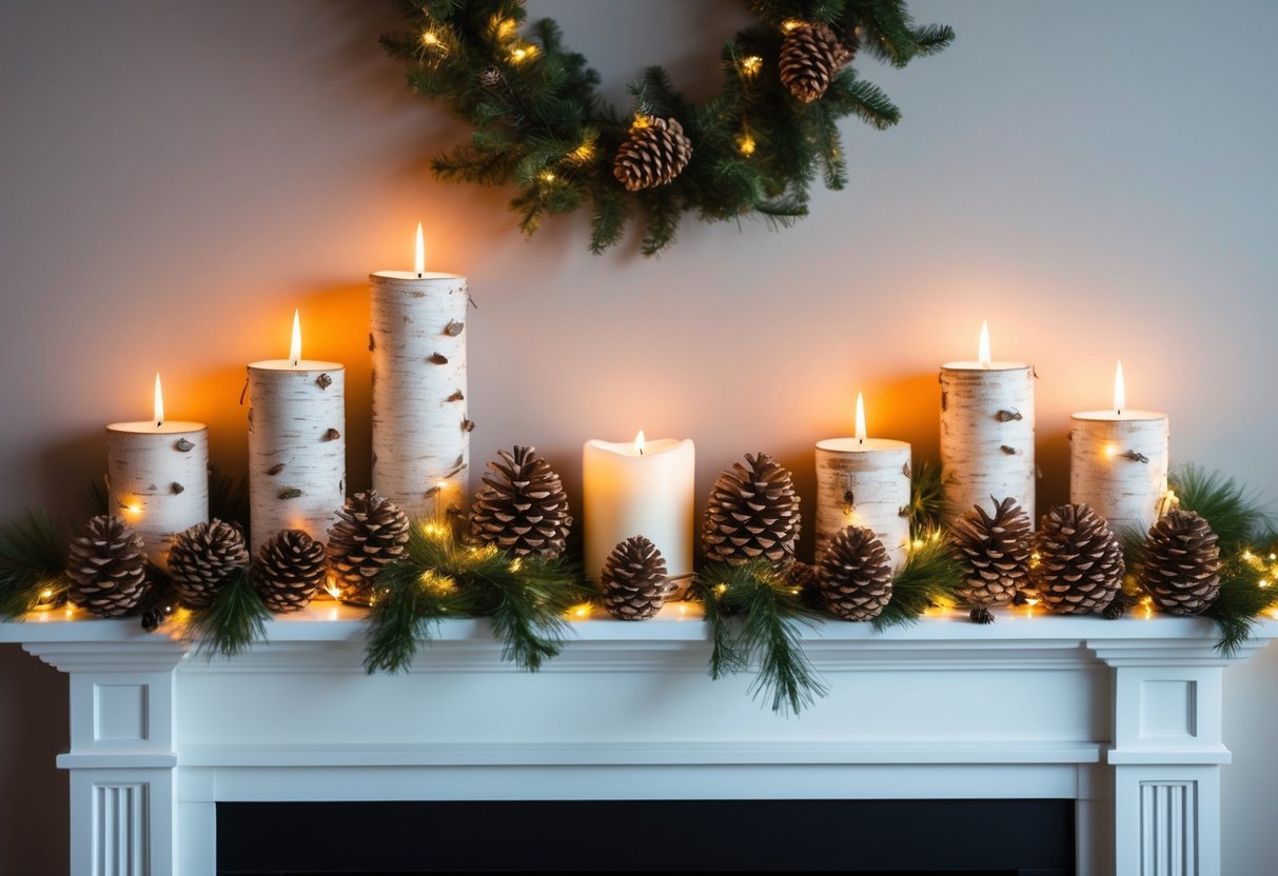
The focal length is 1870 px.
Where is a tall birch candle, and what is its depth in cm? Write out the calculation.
Location: (419, 387)
Edge pixels: (417, 226), (425, 515)
Size in the image = √((425 - 417)² + (515 - 226)²) = 289 px
Actual size ≈ 23.9 cm
Depth = focal length · actual size / size in the image = 1870 · 23.9 / 289 = 154.6 cm
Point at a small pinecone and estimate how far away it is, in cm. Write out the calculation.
Location: (365, 543)
Edge pixels: (342, 599), (382, 498)
Size in the image = √((382 - 342)² + (599 - 498)²) = 109 px
Actual size ≈ 8.7 cm
Depth = focal length · actual size / size in the image = 1870 · 8.7 / 109 = 149.3 cm
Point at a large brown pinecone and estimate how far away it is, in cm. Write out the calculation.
Location: (1076, 561)
Edge pixels: (1069, 504), (1083, 613)
Size in the image = √((1083 - 1069)² + (613 - 504)²) = 110 px
Actual size ≈ 8.8 cm
Depth = focal length · actual size / size in the image = 1870 · 8.8 / 110 = 149.6 cm
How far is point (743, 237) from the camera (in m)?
1.62
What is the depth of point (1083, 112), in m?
1.62
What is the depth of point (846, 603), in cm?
148.4
